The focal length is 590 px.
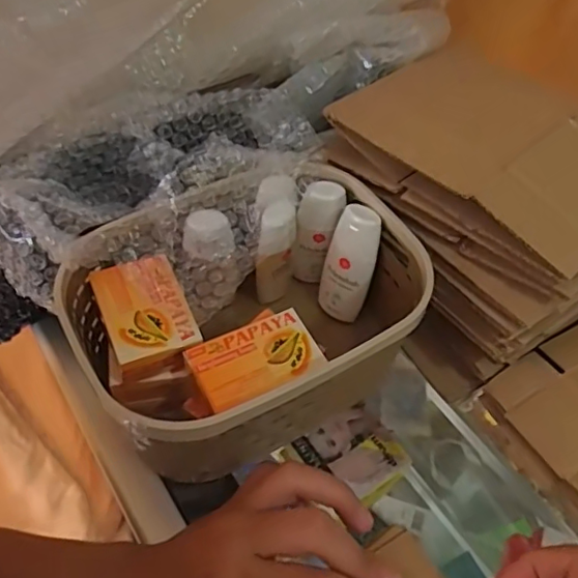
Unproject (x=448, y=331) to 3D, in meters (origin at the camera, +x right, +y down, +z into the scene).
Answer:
(0.116, 0.031, 0.431)

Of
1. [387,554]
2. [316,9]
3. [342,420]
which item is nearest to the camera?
[387,554]

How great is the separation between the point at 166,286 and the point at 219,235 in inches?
1.88

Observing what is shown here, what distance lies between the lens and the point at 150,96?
0.411 m

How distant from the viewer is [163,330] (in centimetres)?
35.7

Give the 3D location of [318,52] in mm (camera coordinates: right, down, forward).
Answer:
(22, -177, 441)

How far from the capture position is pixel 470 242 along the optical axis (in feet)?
1.268

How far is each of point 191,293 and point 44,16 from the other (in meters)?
0.239

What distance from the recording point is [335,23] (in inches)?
16.80

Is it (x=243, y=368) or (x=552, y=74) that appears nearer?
(x=243, y=368)

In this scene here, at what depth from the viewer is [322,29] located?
42.5 centimetres

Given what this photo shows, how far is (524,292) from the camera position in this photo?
37.2 cm

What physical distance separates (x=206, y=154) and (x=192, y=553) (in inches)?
8.96

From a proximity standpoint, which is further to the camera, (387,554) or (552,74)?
(552,74)

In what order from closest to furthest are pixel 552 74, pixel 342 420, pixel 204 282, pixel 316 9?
pixel 204 282 < pixel 316 9 < pixel 342 420 < pixel 552 74

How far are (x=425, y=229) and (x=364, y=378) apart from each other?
0.110 m

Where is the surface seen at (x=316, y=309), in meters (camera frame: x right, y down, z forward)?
(0.022, 0.016, 0.472)

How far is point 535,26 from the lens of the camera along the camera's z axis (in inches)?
25.13

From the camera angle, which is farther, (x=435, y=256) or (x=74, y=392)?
(x=74, y=392)

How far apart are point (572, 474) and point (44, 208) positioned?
1.197ft

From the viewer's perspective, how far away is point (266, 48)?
1.415 feet

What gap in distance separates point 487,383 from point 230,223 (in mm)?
208

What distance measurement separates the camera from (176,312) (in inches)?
14.55
